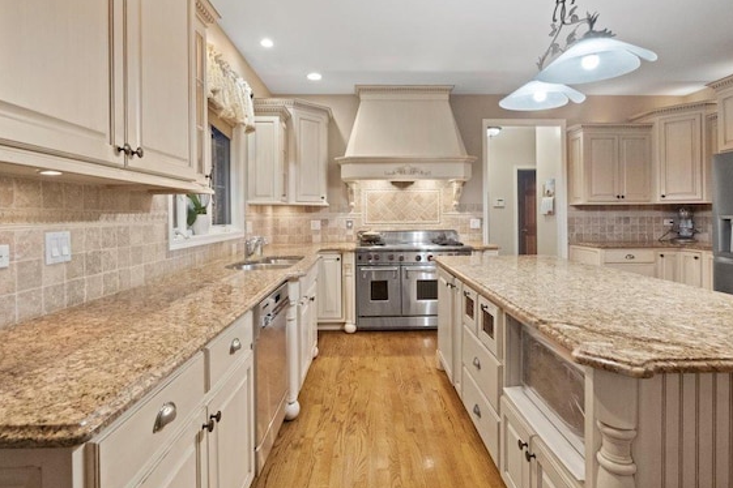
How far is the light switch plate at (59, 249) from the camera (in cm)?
135.5
